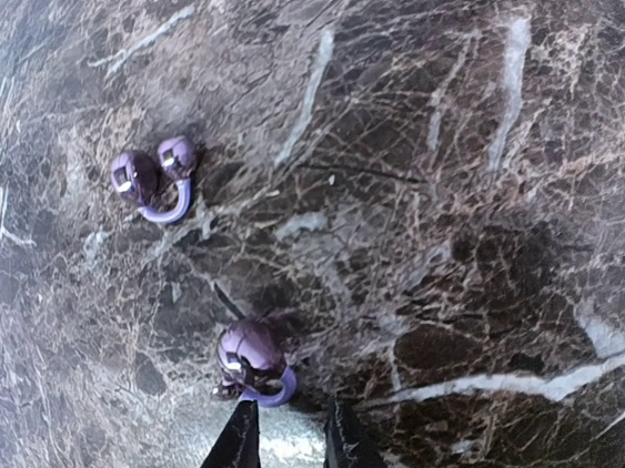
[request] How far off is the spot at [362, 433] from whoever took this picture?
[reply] Approximately 3 in.
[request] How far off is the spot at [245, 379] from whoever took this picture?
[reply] Approximately 4 in.
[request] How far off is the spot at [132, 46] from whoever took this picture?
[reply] Approximately 5 in.
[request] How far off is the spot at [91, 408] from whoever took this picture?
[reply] Approximately 5 in.
